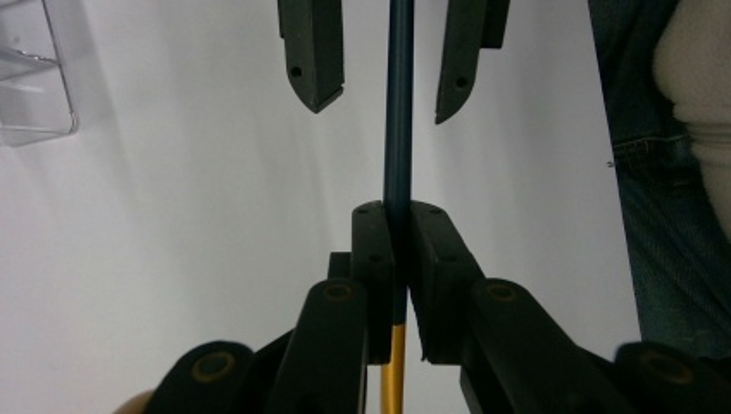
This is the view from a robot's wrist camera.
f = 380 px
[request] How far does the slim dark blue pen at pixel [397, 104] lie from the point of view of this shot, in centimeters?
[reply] 8.7 centimeters
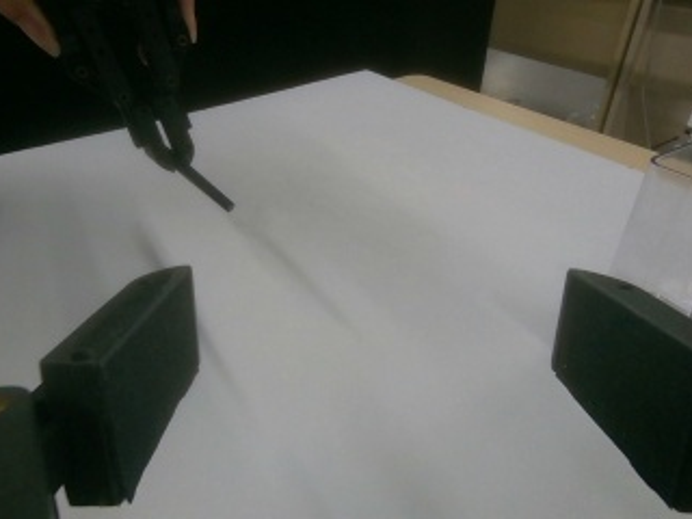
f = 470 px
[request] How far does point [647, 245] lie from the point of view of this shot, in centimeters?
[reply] 22.2 centimeters
